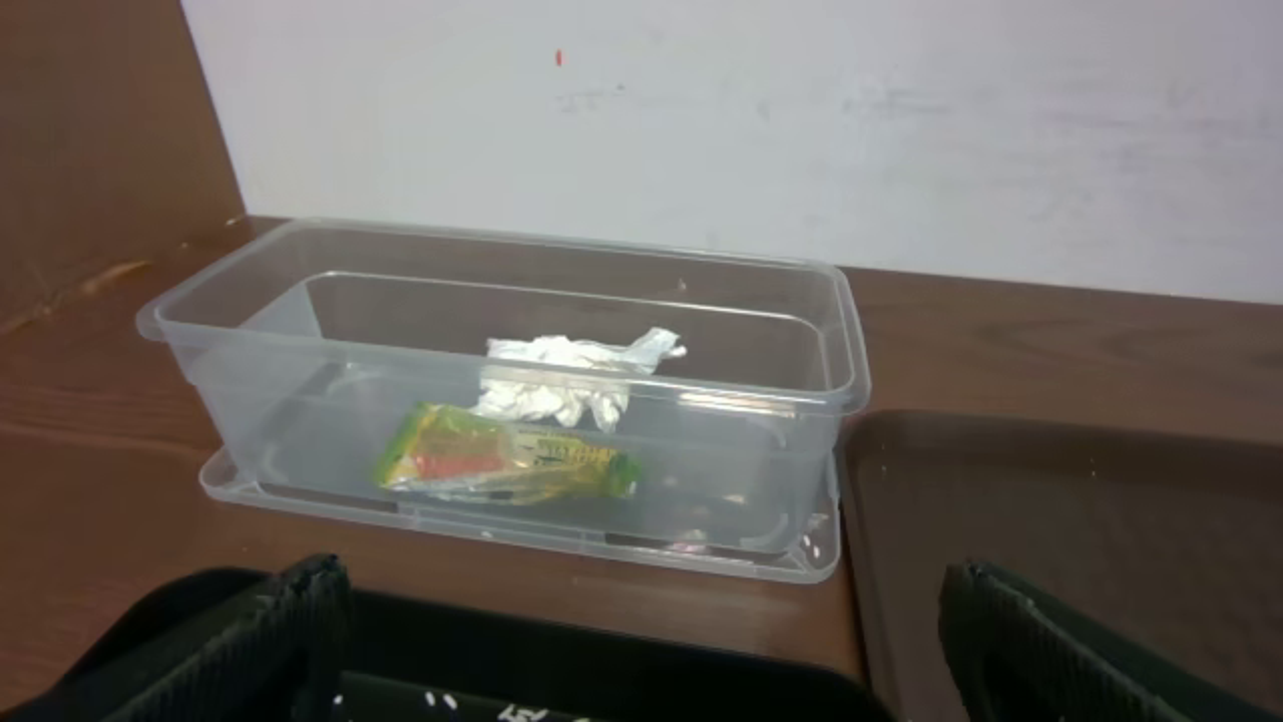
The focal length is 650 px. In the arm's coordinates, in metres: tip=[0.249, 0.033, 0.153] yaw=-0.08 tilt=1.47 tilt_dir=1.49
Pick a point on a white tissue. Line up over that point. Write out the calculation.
White tissue: at (514, 400)
Where the gripper would land: below the image
Error right in the image ~ -0.052 m
Error up in the image ~ 0.160 m
Image right, in the arm's axes = (cos(yaw), sin(yaw)) = (cos(-0.08), sin(-0.08)) = (0.997, -0.080)
Image up, in the arm's axes = (-sin(yaw), cos(yaw)) = (0.080, 0.997)
Move = error right * image right + error up * image up = -0.052 * (0.997, -0.080) + 0.160 * (0.080, 0.997) = (-0.039, 0.164) m
Target = tip + move = (0.249, 0.033) + (-0.039, 0.164) = (0.210, 0.197) m
Distance to move = sqrt((-0.039)**2 + 0.164**2) = 0.169 m
Already lined up (within 0.02 m)? 0.169 >= 0.02, so no
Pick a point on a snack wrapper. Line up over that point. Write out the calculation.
Snack wrapper: at (462, 458)
Where the gripper would land: below the image
Error right in the image ~ -0.082 m
Error up in the image ~ 0.172 m
Image right, in the arm's axes = (cos(yaw), sin(yaw)) = (cos(-0.08), sin(-0.08)) = (0.997, -0.080)
Image up, in the arm's axes = (-sin(yaw), cos(yaw)) = (0.080, 0.997)
Move = error right * image right + error up * image up = -0.082 * (0.997, -0.080) + 0.172 * (0.080, 0.997) = (-0.068, 0.178) m
Target = tip + move = (0.249, 0.033) + (-0.068, 0.178) = (0.181, 0.211) m
Distance to move = sqrt((-0.068)**2 + 0.178**2) = 0.191 m
Already lined up (within 0.02 m)? 0.191 >= 0.02, so no
